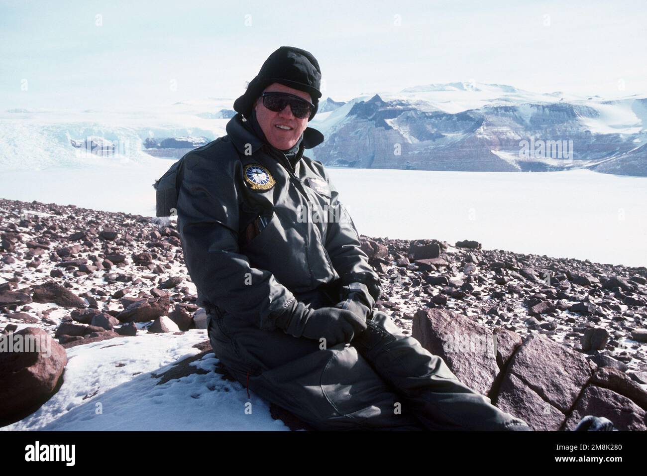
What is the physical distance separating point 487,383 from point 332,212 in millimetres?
1517

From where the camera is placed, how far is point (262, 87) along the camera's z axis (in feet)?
8.67

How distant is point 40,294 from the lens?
5.42m

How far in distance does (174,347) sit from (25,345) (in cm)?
89

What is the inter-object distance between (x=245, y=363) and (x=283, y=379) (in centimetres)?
31

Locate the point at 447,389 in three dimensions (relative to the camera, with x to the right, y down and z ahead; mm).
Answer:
(567, 690, 2236)

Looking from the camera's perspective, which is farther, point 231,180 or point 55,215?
point 55,215

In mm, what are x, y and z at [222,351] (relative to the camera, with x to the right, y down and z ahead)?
(-556, 624, 2688)

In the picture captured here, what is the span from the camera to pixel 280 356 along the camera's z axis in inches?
93.4

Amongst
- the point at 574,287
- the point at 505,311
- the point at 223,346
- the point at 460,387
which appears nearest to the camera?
the point at 460,387

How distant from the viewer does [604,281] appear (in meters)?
8.02

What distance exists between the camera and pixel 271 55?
8.62ft

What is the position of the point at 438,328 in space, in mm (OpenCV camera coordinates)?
(825, 651, 3508)

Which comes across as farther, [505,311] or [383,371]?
[505,311]

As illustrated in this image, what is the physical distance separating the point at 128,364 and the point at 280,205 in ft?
4.74

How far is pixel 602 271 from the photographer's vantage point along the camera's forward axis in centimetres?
977

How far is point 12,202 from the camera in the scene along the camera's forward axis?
16.0 metres

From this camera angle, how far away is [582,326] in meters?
5.70

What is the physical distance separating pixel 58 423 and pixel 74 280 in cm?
436

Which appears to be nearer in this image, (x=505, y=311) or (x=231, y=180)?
(x=231, y=180)

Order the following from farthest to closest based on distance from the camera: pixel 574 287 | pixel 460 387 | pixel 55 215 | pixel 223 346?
1. pixel 55 215
2. pixel 574 287
3. pixel 223 346
4. pixel 460 387

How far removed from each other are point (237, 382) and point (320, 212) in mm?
1047

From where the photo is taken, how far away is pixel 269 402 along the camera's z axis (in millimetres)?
2469
